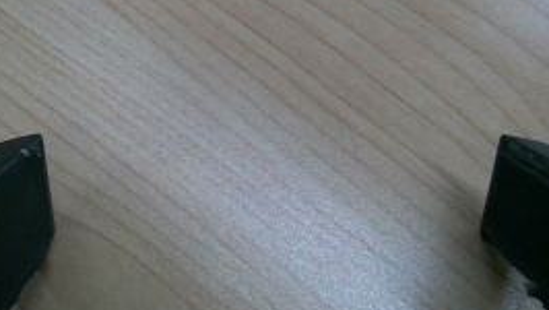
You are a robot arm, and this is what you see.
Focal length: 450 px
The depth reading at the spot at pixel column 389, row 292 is 98 millimetres.
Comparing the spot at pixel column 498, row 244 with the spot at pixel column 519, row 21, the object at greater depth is the spot at pixel column 519, row 21.
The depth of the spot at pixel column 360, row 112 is 113 millimetres.
